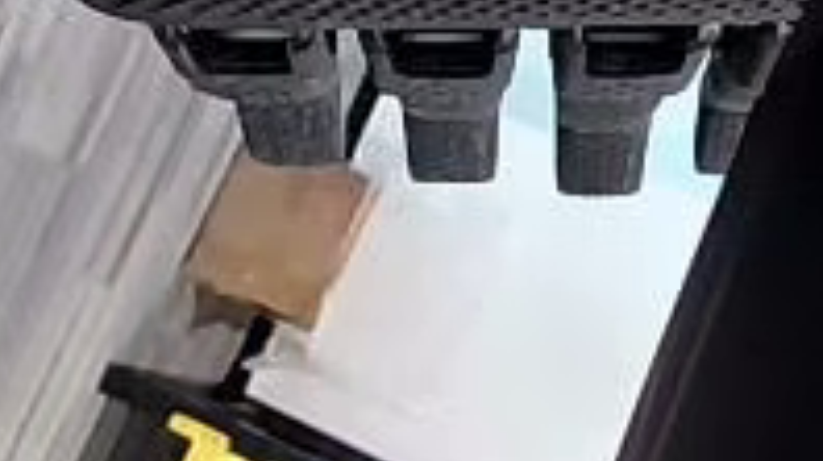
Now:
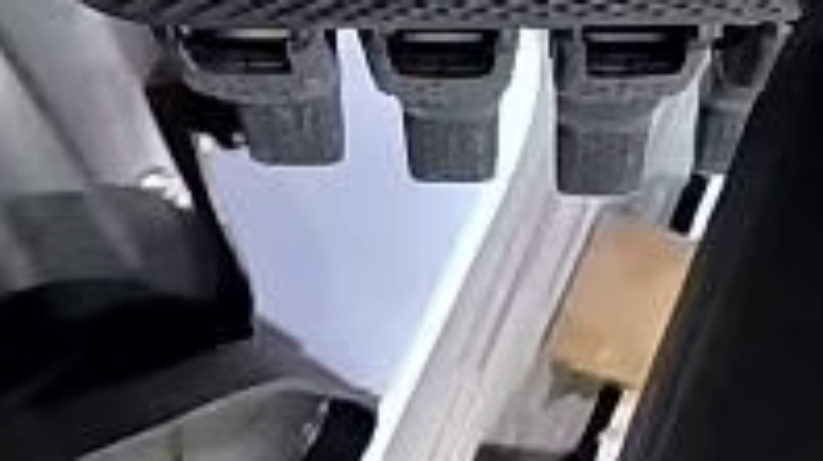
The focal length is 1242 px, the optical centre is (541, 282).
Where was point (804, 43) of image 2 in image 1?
on the gripper
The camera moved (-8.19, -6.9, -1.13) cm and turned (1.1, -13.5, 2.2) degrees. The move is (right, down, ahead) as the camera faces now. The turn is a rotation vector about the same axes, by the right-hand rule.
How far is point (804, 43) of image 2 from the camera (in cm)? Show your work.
Same point in image 1: it moves with the camera, so can't triangulate
Estimated depth ~ 6.7 cm
